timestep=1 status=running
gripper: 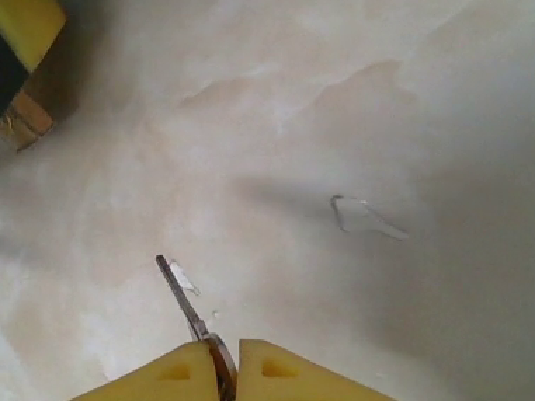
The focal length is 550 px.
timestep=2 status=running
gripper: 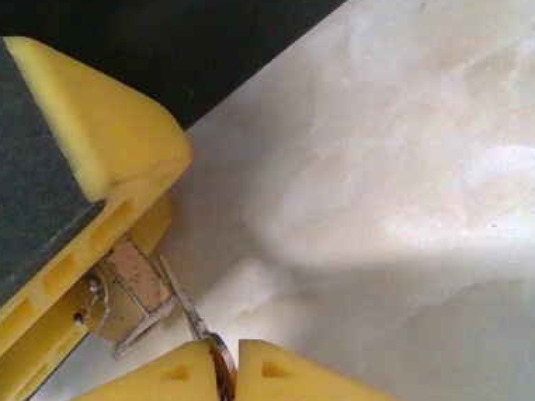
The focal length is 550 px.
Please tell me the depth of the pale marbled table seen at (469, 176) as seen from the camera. 96 millimetres.
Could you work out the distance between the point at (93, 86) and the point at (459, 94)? 66 millimetres.
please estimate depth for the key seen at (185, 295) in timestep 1 139 millimetres.
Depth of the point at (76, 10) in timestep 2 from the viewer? 119 millimetres.
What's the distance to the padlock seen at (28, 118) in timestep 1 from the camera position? 156 millimetres.
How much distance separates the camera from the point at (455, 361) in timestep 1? 101 millimetres.
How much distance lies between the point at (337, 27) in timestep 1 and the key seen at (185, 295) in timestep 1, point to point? 74 millimetres.
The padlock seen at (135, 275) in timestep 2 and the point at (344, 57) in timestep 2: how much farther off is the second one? 21 millimetres.
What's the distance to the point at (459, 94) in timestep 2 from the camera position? 102 millimetres.
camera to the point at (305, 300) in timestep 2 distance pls 111 millimetres.
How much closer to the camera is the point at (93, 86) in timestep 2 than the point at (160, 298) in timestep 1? 48 millimetres.
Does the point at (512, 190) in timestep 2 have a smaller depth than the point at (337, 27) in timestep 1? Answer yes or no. Yes.
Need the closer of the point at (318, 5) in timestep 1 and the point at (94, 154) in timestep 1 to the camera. The point at (318, 5) in timestep 1.
